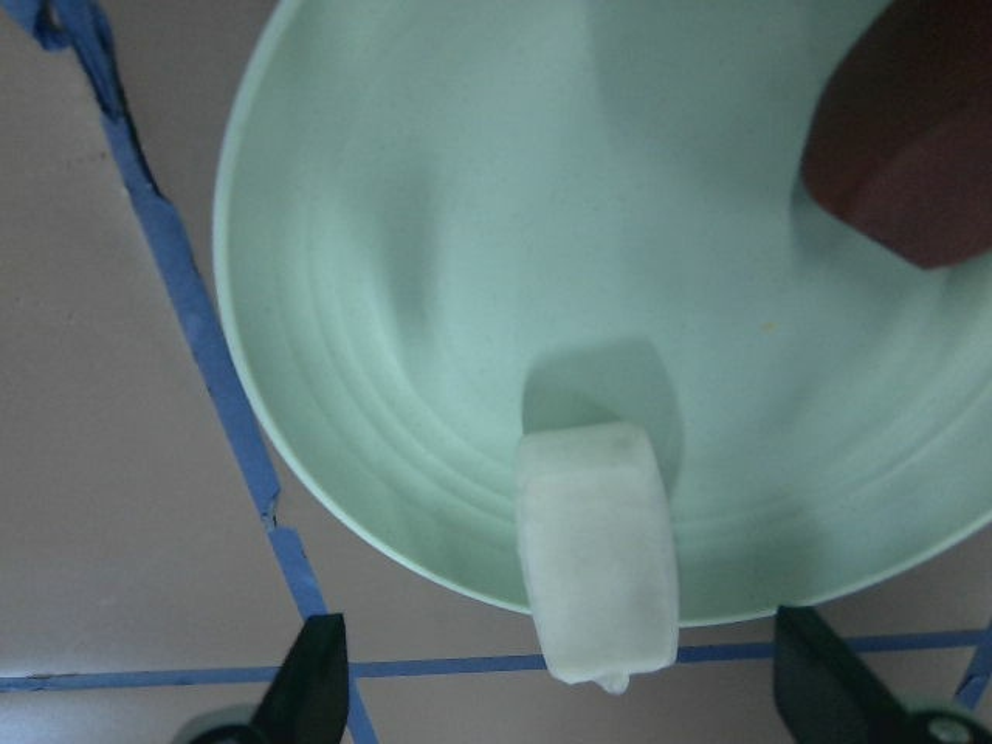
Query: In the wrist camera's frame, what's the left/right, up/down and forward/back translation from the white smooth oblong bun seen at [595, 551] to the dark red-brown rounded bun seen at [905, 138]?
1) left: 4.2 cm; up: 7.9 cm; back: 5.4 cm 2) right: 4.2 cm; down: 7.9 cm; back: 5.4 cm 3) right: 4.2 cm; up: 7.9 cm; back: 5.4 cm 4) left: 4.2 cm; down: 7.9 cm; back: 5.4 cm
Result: 3
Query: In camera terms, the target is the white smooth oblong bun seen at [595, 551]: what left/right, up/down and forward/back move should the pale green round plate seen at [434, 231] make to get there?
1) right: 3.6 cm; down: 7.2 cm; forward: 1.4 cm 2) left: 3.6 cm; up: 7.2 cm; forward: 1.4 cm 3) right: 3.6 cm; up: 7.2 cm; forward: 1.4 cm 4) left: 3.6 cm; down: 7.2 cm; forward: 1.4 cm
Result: 1
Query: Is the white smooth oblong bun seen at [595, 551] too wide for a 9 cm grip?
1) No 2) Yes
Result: 1
